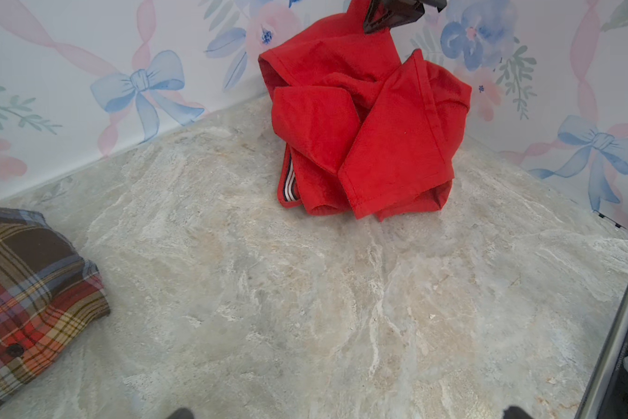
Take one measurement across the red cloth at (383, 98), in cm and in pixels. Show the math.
Real span ≈ 29.1 cm
Edges: (271, 114), (468, 86)
Apparent span = √((468 − 271)² + (114 − 86)²) = 199 px
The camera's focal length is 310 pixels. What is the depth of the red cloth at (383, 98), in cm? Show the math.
Depth = focal length × real span / apparent span = 310 × 29.1 / 199 = 45.3 cm
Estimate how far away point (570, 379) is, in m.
0.379
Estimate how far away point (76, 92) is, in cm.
45.7
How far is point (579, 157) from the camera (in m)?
0.592
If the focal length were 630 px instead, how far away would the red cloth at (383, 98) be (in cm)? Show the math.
Depth = focal length × real span / apparent span = 630 × 29.1 / 199 = 92.1 cm
